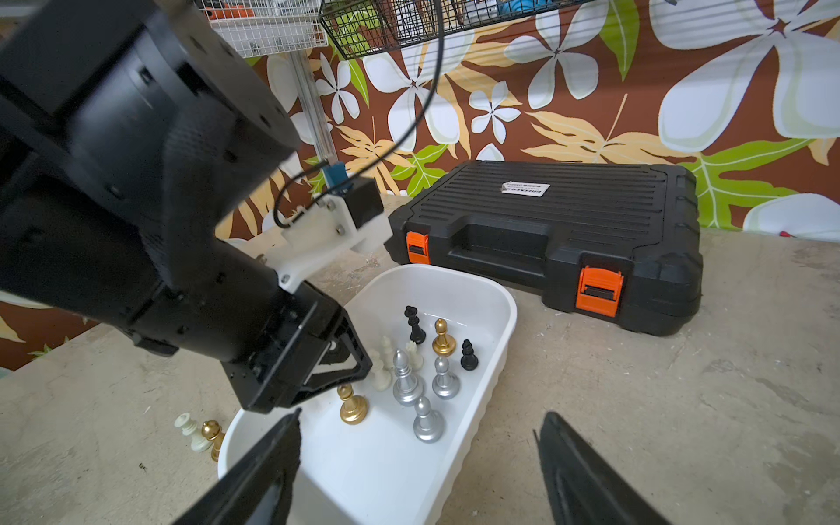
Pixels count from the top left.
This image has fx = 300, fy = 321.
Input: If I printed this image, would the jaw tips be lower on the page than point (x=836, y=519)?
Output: Nope.
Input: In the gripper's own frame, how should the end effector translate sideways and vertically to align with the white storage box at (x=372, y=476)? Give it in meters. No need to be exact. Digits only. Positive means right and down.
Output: -0.04, +0.16
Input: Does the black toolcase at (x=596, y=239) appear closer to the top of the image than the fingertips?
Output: Yep.
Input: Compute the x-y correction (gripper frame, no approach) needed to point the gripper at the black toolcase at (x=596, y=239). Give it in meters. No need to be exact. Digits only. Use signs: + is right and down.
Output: +0.18, +0.03
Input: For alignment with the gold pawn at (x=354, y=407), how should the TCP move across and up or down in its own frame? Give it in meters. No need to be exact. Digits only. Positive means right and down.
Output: -0.06, +0.14
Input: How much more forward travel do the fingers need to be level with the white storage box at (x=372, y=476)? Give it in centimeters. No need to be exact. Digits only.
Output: 8
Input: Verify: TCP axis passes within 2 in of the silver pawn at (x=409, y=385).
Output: Nope.
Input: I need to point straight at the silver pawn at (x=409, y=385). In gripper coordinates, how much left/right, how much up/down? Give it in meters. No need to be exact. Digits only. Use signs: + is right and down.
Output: -0.01, +0.13
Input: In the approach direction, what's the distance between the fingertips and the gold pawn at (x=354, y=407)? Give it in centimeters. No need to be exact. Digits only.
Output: 12
